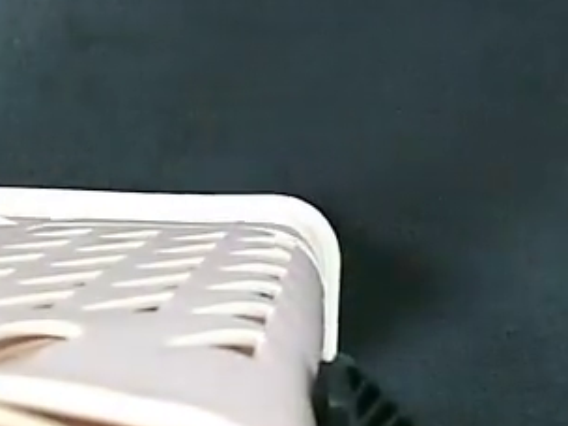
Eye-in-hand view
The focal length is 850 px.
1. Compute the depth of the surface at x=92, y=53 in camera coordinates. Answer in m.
About 0.249 m
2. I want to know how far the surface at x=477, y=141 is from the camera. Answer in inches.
About 9.4 in
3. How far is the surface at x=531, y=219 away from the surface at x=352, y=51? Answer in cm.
About 6.9 cm
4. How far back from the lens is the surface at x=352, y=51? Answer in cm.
About 24.1 cm
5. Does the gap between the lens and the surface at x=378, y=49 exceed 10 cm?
Yes
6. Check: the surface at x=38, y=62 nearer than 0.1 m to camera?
No
